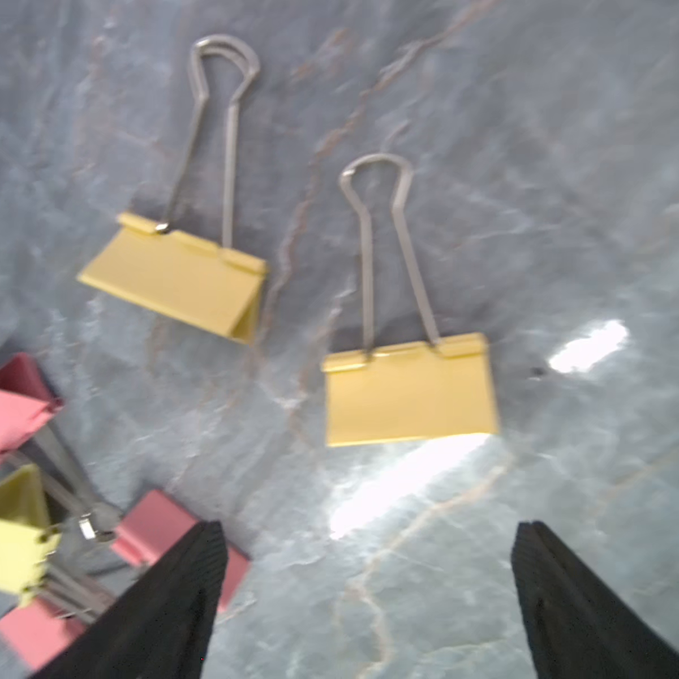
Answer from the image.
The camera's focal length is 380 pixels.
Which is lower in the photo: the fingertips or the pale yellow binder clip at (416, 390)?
The fingertips.

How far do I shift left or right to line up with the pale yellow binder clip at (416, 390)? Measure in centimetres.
Right: 1.5cm.

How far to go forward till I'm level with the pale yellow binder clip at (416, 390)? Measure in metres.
0.033m.

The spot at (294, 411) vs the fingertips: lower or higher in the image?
Higher.

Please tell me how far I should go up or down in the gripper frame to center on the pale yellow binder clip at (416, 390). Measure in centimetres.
Up: 2.2cm.

